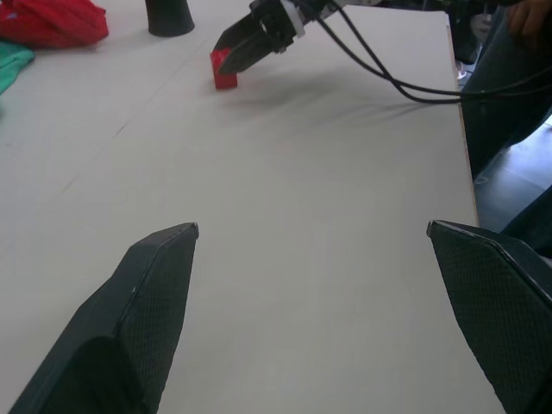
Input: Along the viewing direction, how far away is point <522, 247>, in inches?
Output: around 2.9 in
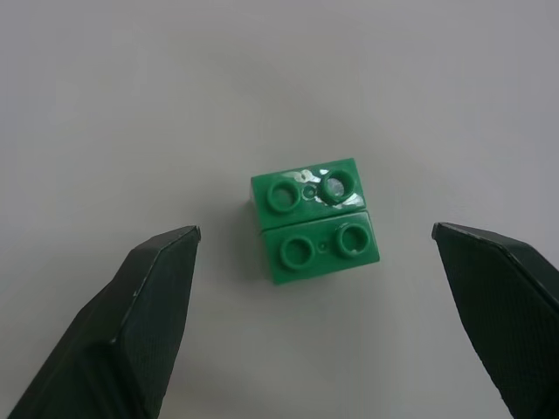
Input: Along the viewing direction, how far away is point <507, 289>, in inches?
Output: around 2.7 in
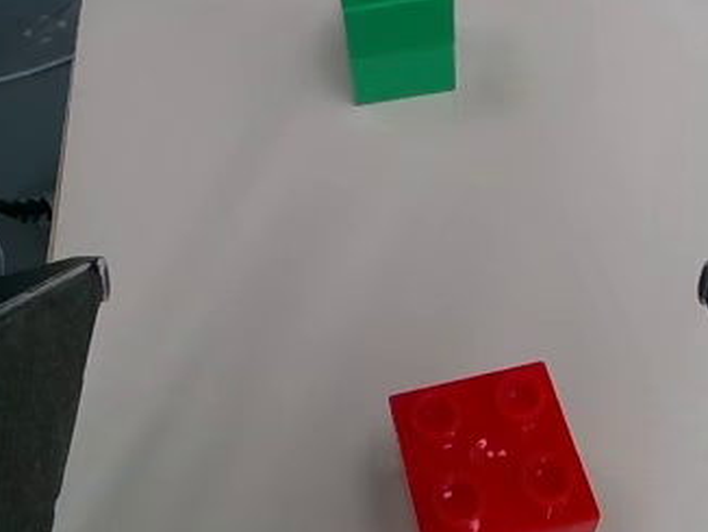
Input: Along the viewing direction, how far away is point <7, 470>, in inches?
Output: around 2.9 in
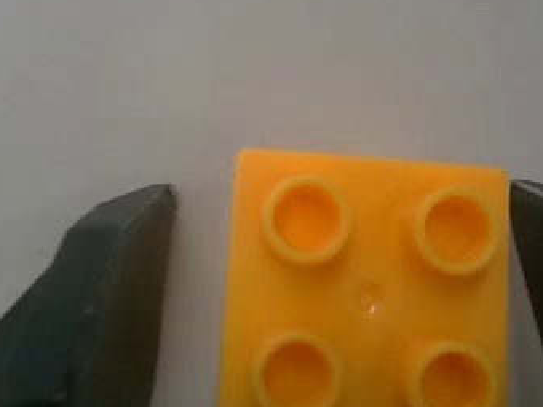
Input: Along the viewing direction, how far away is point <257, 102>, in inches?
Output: around 4.1 in
